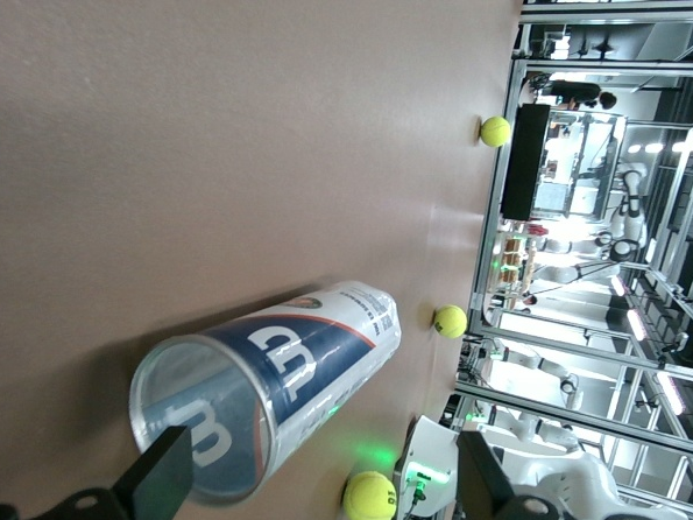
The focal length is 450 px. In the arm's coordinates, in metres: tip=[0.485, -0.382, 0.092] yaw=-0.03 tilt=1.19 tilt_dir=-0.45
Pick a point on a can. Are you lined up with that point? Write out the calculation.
Can: pixel (253, 381)
Going straight down, the gripper lands at: (129, 388)
Offset right in the picture: about 0.017 m
Offset up in the picture: about 0.009 m
Picture right, in the arm's axes = (cos(yaw), sin(yaw)) = (cos(-0.03), sin(-0.03)) = (1.000, -0.030)
Picture up, in the arm's axes = (-sin(yaw), cos(yaw)) = (0.030, 1.000)
Move = offset right * picture right + offset up * picture up = 0.017 * (1.000, -0.030) + 0.009 * (0.030, 1.000) = (0.017, 0.008) m
Target = tip + move = (0.485, -0.382) + (0.017, 0.008) = (0.502, -0.374) m
Length of the move = sqrt(0.017^2 + 0.008^2) = 0.019 m
Lined up (within 0.02 m)? 0.019 < 0.02, so yes
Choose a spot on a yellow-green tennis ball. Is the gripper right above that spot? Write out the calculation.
Yellow-green tennis ball: pixel (369, 498)
Going straight down, the gripper lands at: (129, 388)
Offset right in the picture: about 0.231 m
Offset up in the picture: about -0.339 m
Picture right, in the arm's axes = (cos(yaw), sin(yaw)) = (cos(-0.03), sin(-0.03)) = (1.000, -0.030)
Picture up, in the arm's axes = (-sin(yaw), cos(yaw)) = (0.030, 1.000)
Move = offset right * picture right + offset up * picture up = 0.231 * (1.000, -0.030) + (-0.339) * (0.030, 1.000) = (0.221, -0.346) m
Target = tip + move = (0.485, -0.382) + (0.221, -0.346) = (0.706, -0.728) m
Length of the move = sqrt(0.221^2 + (-0.346)^2) = 0.411 m
Lined up (within 0.02 m)? 0.411 >= 0.02, so no
